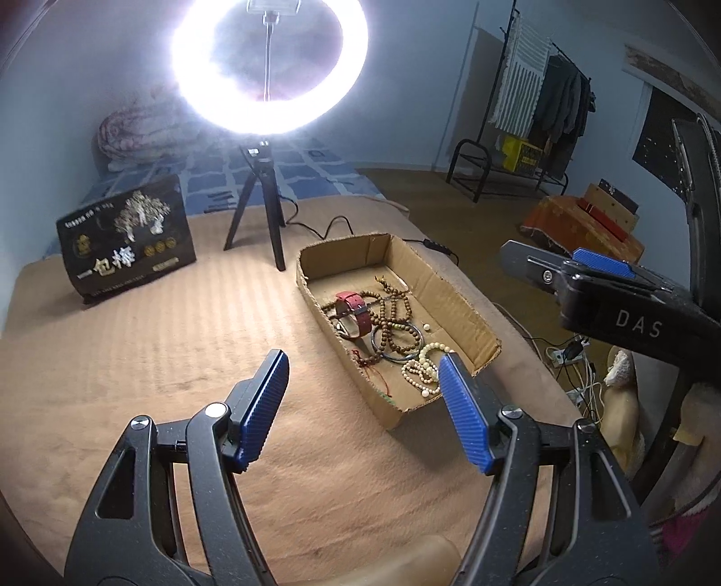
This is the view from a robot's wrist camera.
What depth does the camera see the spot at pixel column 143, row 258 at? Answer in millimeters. 336
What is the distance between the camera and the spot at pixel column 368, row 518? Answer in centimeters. 19.5
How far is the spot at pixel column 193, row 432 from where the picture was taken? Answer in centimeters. 6.2
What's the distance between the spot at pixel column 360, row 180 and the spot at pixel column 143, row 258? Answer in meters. 0.642
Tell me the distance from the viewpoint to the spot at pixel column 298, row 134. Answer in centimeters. 121.7
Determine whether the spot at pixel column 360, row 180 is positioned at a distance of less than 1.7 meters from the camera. Yes
